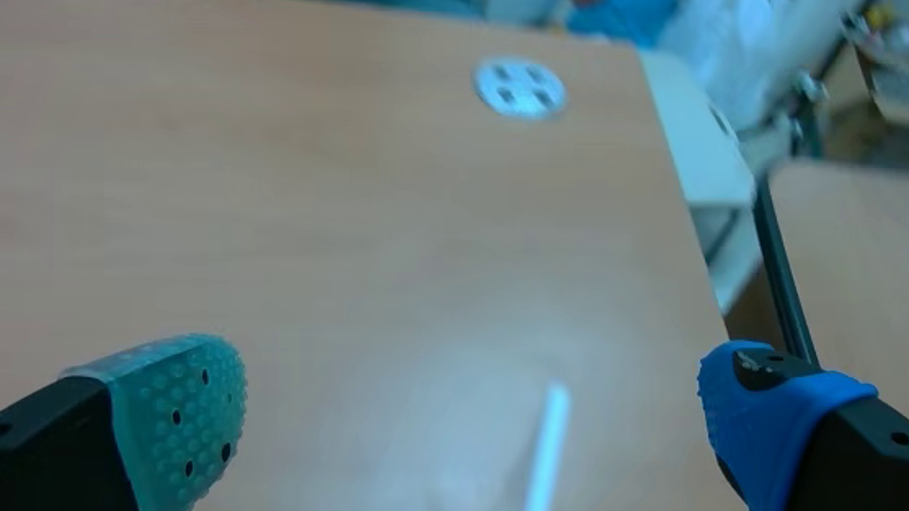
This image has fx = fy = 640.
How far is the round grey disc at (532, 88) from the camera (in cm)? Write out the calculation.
Real size ≈ 7.4 cm
Edges: (476, 82), (565, 92)
Size in pixels = √((565 - 476)² + (92 - 82)²) = 90 px
Depth = focal length · real size / size in pixels = 640 · 7.4 / 90 = 52.6 cm
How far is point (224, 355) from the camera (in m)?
0.112
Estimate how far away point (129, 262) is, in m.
0.359
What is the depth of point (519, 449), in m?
0.339
